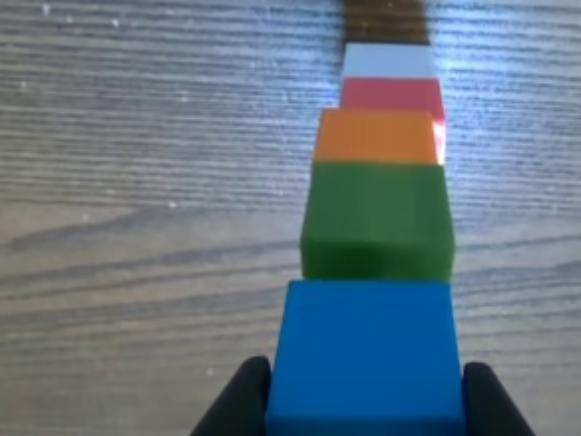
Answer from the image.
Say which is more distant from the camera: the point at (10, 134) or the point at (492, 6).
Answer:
point at (10, 134)
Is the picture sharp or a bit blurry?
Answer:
The picture is a bit blurry and soft.
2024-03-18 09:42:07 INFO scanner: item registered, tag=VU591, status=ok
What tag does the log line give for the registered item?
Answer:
VU591
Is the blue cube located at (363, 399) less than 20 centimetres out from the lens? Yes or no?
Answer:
yes
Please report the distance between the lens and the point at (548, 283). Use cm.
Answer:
23.2
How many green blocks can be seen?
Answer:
There is one green block.
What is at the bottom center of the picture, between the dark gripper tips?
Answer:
A blue block
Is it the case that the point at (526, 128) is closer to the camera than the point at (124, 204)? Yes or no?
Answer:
yes
